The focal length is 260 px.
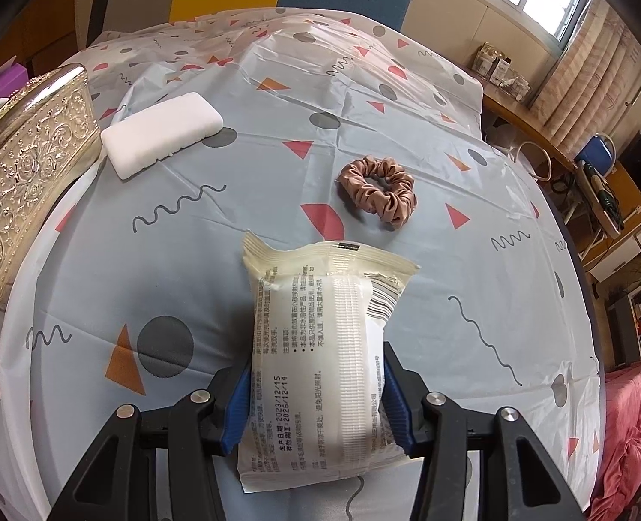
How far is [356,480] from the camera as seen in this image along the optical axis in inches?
3.53

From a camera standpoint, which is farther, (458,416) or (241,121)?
(241,121)

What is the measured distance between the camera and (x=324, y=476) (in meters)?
0.076

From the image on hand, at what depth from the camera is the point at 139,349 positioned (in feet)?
0.334

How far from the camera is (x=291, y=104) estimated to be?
236 millimetres

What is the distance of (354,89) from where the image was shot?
0.274 m

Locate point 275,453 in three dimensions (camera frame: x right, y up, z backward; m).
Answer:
(-0.016, -0.069, -0.075)

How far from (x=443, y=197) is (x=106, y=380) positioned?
10.73 inches

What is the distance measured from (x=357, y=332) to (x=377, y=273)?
3.1cm

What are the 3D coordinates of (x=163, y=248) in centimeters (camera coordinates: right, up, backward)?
(-9.2, 0.8, -13.4)

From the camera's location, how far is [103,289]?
4.39 inches

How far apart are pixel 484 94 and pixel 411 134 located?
1.565 feet

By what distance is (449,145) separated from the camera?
0.269m

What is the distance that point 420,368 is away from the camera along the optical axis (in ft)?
0.419

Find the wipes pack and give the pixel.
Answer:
(319,358)

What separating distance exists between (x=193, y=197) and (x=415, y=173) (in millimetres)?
183

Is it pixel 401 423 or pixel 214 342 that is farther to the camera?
pixel 214 342

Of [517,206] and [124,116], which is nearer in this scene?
[124,116]
